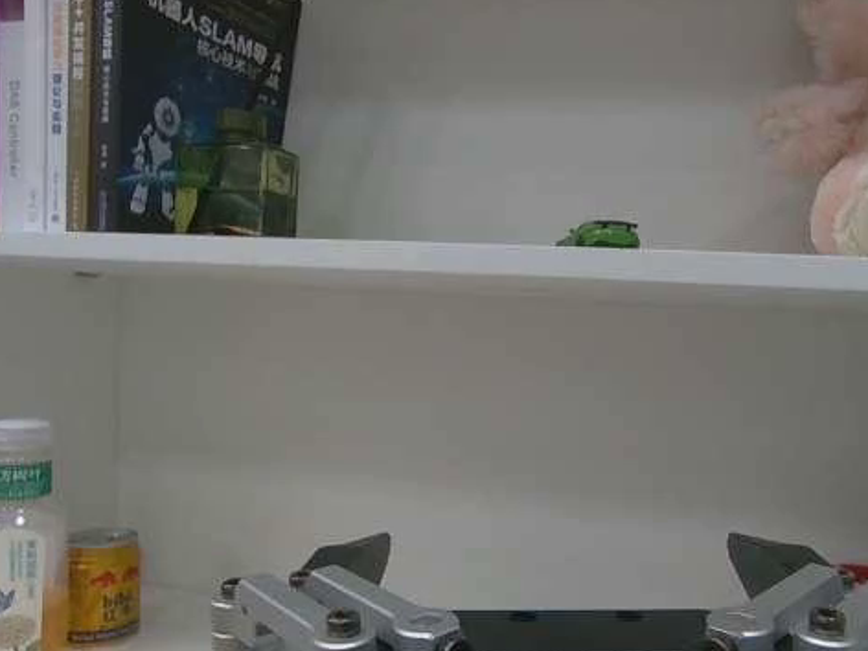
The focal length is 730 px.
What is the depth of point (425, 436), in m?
0.69
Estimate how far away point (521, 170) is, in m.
0.66
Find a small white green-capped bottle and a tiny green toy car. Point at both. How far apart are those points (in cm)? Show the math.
Small white green-capped bottle: at (11, 556), depth ≈ 52.8 cm
Tiny green toy car: at (598, 234), depth ≈ 44.9 cm
Offset across the image ≈ 47.7 cm
Depth offset = 52.8 - 44.9 = 7.9 cm
Distance = sqrt(offset across the image^2 + depth offset^2) = sqrt(47.7^2 + 7.9^2) = 48.3 cm
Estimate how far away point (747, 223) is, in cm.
61.7
